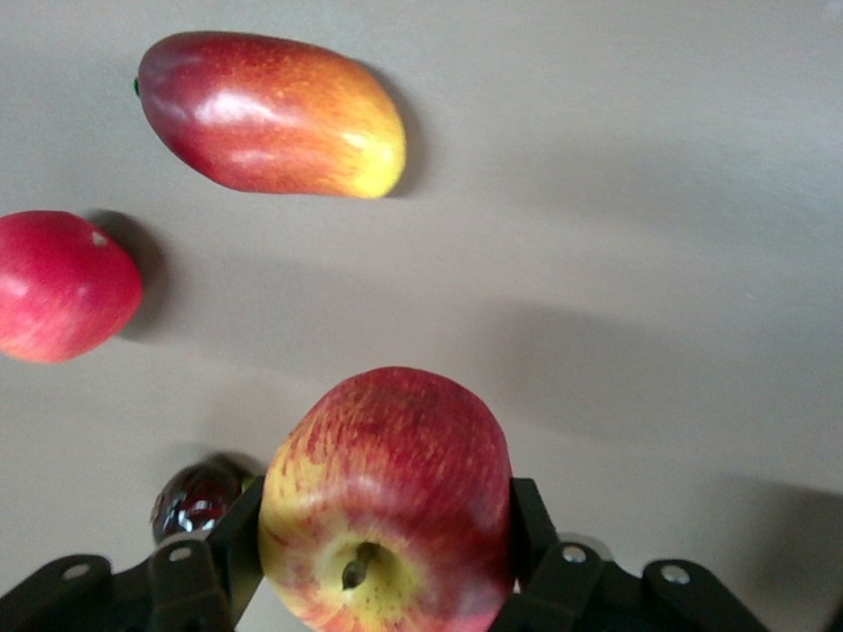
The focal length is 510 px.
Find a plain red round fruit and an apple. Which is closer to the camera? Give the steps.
Plain red round fruit: pixel (62, 287), depth ≈ 24.0 cm
Apple: pixel (387, 500), depth ≈ 11.7 cm
Depths: 11.7 < 24.0
Closer to the camera: apple
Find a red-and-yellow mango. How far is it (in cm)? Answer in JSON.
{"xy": [269, 116], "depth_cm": 20.3}
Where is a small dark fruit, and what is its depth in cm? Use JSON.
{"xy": [195, 500], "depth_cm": 29.5}
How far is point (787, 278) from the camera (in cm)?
24.7
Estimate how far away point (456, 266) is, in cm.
26.9
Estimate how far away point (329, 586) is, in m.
0.125
